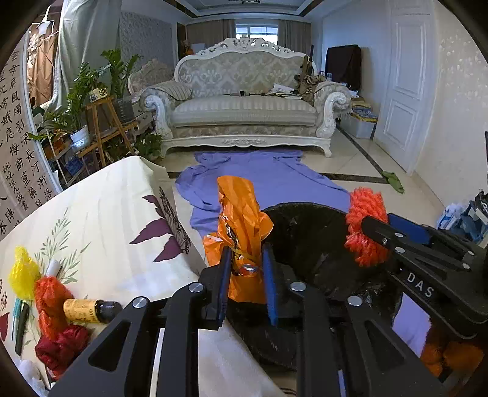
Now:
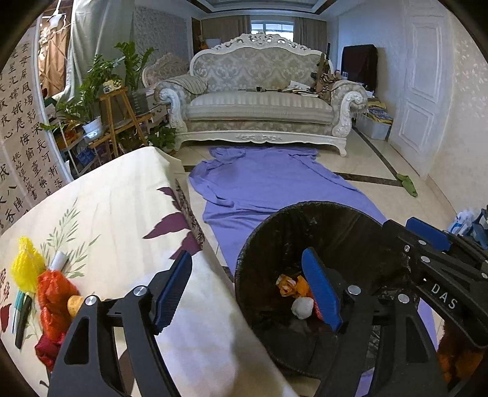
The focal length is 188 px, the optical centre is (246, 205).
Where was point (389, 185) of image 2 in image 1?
[375, 182]
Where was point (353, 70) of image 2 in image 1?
[337, 71]
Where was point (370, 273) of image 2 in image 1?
[352, 270]
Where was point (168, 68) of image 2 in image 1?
[153, 75]
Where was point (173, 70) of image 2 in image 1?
[158, 76]
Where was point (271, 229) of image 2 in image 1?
hidden
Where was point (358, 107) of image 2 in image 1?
[341, 108]
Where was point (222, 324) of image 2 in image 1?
hidden
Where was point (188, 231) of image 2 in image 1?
[170, 236]
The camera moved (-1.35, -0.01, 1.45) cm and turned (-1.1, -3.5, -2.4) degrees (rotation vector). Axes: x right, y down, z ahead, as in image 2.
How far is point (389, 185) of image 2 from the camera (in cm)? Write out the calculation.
Same point in image 1: (375, 182)
Lens distortion: too large to triangulate
Depth ~ 126.6 cm
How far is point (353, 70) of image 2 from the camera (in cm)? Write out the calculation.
Same point in image 1: (337, 71)
Lens distortion: too large to triangulate
Depth ~ 232.8 cm
